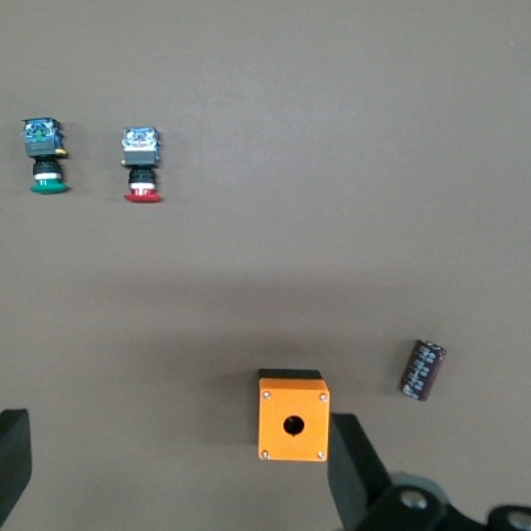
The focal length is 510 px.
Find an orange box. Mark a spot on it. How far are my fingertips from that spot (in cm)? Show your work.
Where the fingertips would meet: pixel (184, 426), depth ~ 16.4 cm
Orange box: pixel (295, 399), depth ~ 53.1 cm
Forward = object depth - fingertip depth = 53.1 - 16.4 = 36.7 cm
Right of the fingertips ~ 9.2 cm
Down from the fingertips ~ 10.6 cm
Straight-line distance = sqrt(forward**2 + right**2 + down**2) = sqrt(36.7**2 + 9.2**2 + 10.6**2) = 39.3 cm
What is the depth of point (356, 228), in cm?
57.2
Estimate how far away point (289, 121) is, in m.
0.563
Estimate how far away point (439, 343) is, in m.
0.581
